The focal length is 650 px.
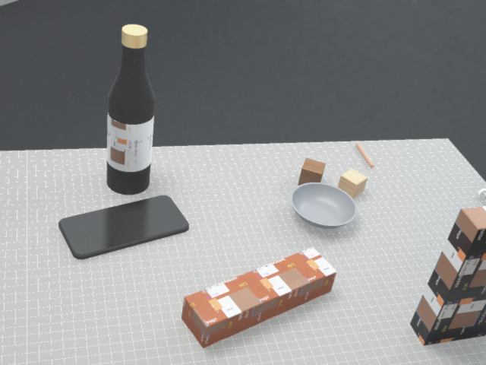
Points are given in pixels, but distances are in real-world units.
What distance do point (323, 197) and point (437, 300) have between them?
0.266 m

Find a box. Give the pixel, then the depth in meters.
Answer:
(257, 296), 0.730 meters

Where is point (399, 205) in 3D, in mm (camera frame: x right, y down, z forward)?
(232, 34, 966)

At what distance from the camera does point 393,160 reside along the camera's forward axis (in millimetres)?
1062

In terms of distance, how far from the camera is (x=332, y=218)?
91.3 cm

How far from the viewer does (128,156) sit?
0.858m

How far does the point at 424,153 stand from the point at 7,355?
2.400 ft

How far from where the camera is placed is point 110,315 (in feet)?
2.380

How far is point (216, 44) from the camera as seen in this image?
304.6 centimetres

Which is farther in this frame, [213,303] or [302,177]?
[302,177]

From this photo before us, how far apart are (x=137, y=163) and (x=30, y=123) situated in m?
1.586

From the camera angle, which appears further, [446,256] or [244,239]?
[244,239]

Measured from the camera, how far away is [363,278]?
0.831 metres

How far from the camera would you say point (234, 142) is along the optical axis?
2.406 m

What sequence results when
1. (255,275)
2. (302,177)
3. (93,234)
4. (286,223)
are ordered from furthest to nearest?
1. (302,177)
2. (286,223)
3. (93,234)
4. (255,275)

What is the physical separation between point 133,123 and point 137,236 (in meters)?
0.144

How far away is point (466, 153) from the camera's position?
2.580 meters

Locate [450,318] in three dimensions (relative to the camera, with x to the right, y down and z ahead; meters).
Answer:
(0.235, 0.153, 0.734)
